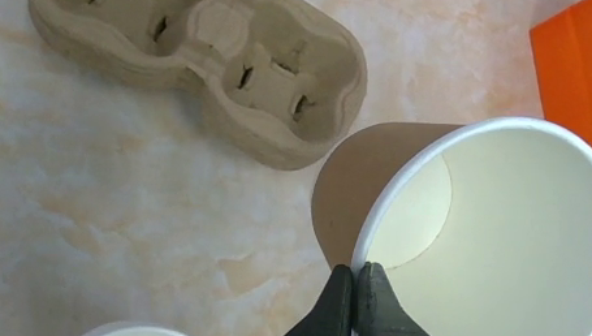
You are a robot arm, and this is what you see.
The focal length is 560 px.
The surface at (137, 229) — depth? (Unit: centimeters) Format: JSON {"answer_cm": 40.3}
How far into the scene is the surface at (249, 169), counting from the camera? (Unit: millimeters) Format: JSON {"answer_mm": 443}
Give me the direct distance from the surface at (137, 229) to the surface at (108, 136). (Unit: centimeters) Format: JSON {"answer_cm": 6.8}
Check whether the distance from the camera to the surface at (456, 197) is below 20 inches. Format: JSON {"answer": true}
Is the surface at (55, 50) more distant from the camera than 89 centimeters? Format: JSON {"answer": false}
